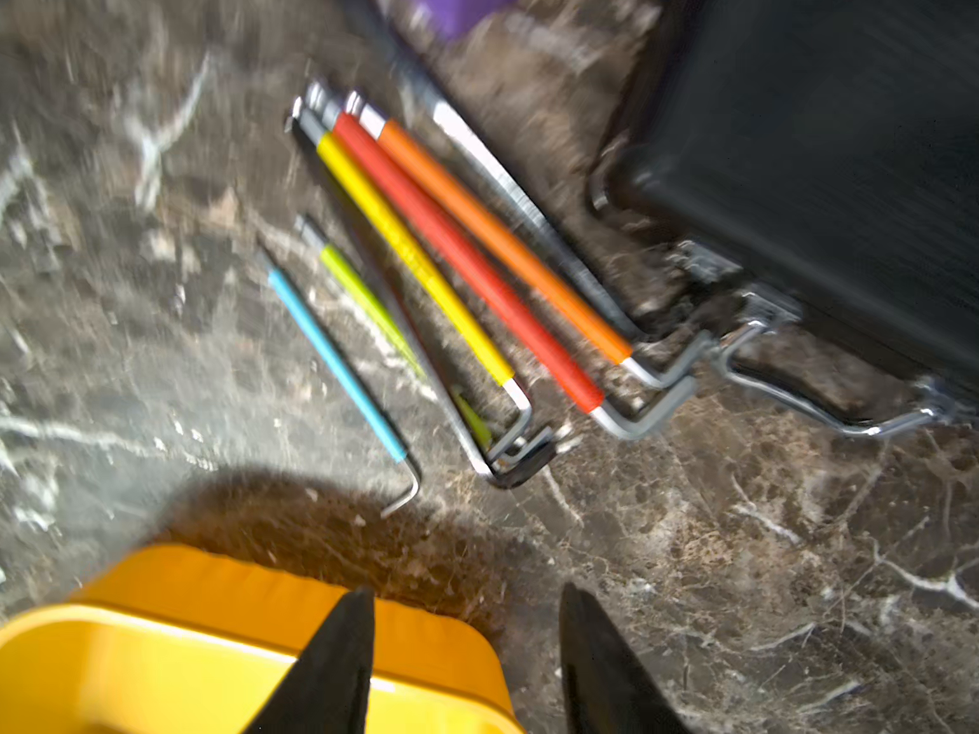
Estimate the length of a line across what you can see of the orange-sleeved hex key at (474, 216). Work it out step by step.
Real size ~ 20.9 cm
Edge pixels: (345, 106), (672, 384)
Apparent size = sqrt((672 - 345)**2 + (384 - 106)**2) = 429 px
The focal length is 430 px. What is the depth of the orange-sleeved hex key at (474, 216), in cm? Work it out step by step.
Distance = focal length * real size / apparent size = 430 * 20.9 / 429 = 20.9 cm
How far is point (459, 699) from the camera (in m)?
0.19
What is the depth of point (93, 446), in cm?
22.4
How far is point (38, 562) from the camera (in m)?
0.23
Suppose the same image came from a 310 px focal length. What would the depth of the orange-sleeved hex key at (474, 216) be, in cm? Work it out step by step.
Distance = focal length * real size / apparent size = 310 * 20.9 / 429 = 15.1 cm
